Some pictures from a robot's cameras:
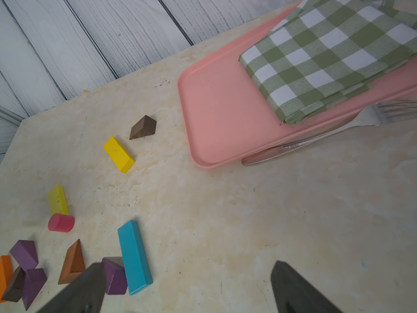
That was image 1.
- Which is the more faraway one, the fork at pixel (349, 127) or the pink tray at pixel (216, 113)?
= pink tray
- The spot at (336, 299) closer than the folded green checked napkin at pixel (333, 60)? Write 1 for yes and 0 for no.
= 1
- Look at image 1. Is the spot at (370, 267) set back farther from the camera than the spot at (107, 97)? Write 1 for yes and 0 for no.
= 0
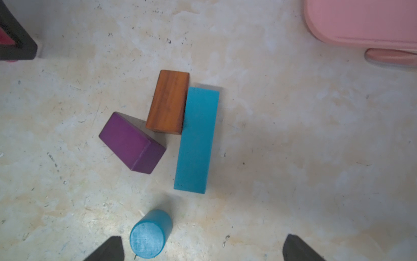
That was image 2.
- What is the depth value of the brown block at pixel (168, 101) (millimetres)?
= 157
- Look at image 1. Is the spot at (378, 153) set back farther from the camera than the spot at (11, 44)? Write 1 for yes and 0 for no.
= 0
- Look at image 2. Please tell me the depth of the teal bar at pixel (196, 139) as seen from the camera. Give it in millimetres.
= 156
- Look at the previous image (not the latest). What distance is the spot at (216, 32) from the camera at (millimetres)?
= 403
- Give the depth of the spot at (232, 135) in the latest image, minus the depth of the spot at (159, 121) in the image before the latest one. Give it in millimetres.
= -174
